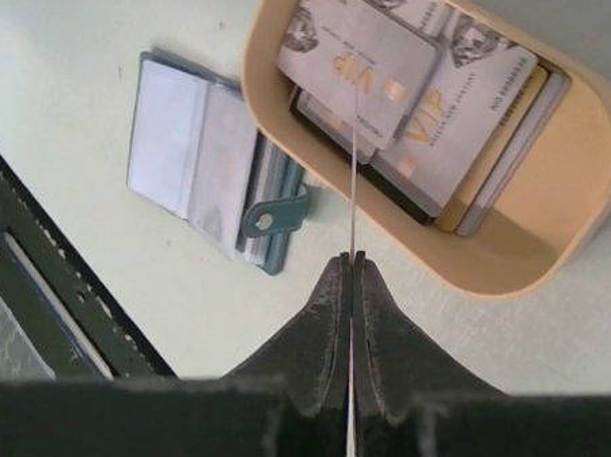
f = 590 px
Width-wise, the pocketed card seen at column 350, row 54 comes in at 5.4 centimeters.
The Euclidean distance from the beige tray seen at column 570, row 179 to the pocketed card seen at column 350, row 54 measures 11.8 centimeters.
